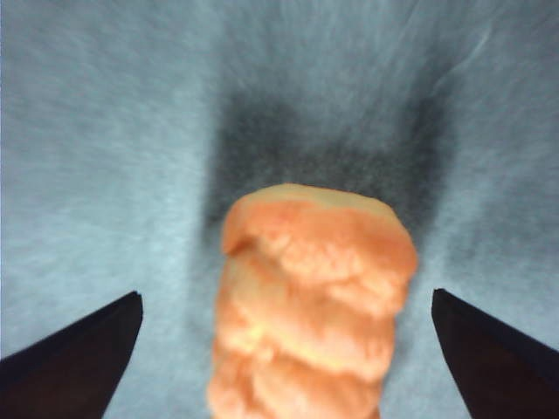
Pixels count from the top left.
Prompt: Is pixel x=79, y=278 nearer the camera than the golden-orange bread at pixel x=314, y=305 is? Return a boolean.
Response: False

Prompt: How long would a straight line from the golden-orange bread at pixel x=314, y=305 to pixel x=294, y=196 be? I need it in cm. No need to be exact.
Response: 3cm

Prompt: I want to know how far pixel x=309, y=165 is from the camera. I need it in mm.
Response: 135mm

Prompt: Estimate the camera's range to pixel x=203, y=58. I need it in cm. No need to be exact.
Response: 13cm

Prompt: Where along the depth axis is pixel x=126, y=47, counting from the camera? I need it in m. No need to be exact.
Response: 0.13m

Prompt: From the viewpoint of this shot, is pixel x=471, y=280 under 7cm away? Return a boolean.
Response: False

